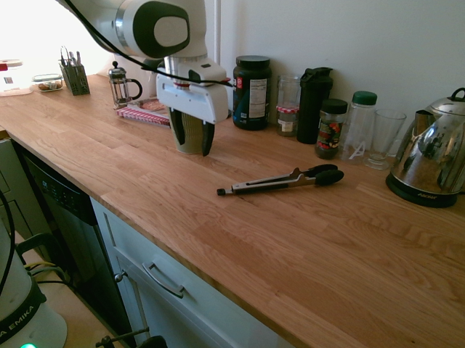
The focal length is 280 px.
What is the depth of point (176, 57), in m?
0.546
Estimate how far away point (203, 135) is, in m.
0.634
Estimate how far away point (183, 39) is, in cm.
49.1
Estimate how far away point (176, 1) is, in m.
0.476
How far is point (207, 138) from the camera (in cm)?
63.4
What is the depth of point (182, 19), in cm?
47.6
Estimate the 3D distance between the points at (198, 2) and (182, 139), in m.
0.306
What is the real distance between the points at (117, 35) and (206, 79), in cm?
16.5
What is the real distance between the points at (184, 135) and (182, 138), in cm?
1.0
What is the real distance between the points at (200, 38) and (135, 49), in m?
0.128
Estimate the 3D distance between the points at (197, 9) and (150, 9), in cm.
10.5
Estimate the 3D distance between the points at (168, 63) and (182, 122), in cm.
15.6
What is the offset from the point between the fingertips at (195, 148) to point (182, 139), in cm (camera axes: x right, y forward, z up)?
-3.3, 1.4, 2.3
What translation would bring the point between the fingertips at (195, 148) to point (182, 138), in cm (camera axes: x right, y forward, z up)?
-3.2, 1.3, 2.5
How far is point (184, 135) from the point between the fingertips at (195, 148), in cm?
4.6
